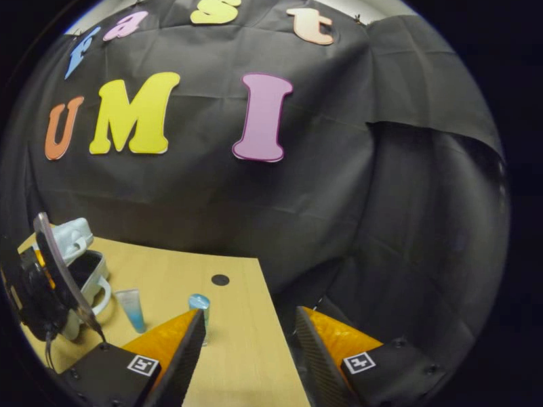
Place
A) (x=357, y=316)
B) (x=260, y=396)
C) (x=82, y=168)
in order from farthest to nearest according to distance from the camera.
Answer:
1. (x=357, y=316)
2. (x=82, y=168)
3. (x=260, y=396)

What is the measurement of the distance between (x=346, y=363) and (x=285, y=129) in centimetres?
74.8

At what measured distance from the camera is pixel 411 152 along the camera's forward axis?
687 mm

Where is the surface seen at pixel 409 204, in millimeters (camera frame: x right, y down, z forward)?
(494, -16, 688)

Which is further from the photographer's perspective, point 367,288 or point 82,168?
point 367,288

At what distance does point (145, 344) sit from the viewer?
0.242 feet

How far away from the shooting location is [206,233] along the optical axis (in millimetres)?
761

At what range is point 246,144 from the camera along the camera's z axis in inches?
27.51

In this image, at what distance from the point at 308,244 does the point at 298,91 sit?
650mm

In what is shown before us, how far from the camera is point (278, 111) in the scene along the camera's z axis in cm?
69.3

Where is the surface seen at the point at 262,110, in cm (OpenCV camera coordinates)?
(-2.0, -35.3, 68.1)

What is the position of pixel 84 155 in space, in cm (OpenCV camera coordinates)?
(-66.6, -23.5, 58.5)

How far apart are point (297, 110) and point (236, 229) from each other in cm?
52.6

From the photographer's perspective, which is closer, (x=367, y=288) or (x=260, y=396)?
(x=260, y=396)

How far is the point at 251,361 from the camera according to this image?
355mm

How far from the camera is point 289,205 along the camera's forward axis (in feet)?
2.641

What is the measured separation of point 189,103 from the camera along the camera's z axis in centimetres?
62.9

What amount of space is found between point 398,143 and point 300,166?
1.350ft

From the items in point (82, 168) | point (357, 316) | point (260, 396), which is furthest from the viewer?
point (357, 316)

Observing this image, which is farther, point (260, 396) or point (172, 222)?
point (172, 222)

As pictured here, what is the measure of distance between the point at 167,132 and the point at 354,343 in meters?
0.754

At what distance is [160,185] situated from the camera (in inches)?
26.54

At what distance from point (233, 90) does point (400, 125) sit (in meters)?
0.628
